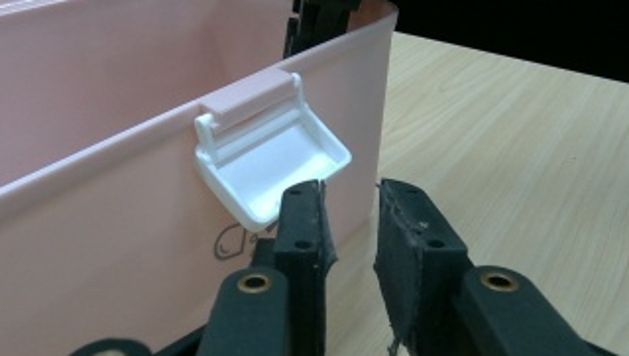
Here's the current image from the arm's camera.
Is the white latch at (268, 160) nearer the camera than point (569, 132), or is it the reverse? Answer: The white latch at (268, 160).
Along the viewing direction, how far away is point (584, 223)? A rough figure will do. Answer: 27cm.
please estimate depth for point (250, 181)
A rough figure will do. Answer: 14cm.
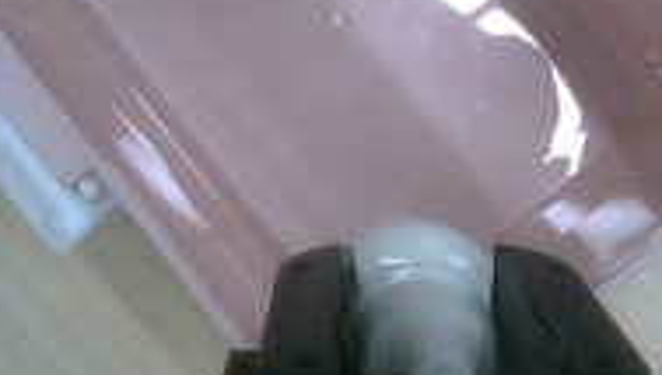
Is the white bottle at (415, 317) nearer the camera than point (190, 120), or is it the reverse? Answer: The white bottle at (415, 317).
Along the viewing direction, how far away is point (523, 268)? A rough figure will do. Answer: 9cm.
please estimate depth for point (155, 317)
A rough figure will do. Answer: 30cm.
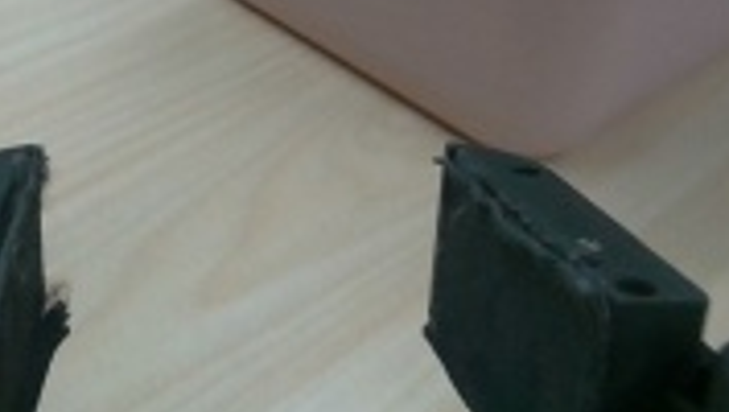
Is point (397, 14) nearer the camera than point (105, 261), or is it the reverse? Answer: Point (105, 261).
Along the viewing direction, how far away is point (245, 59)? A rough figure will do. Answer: 29cm.
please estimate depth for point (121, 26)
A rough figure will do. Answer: 30cm.
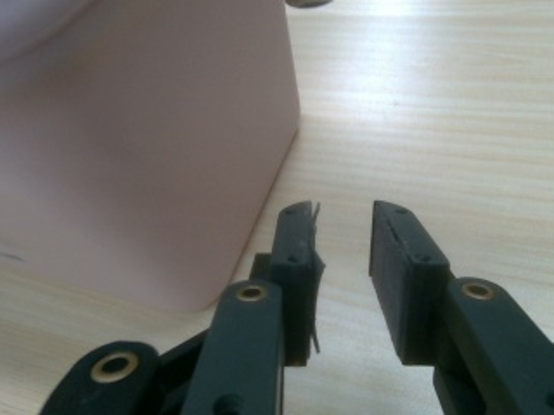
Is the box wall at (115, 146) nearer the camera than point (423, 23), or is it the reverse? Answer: The box wall at (115, 146).
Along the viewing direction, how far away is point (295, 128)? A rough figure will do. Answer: 23cm.
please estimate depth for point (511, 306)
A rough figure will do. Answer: 6cm.
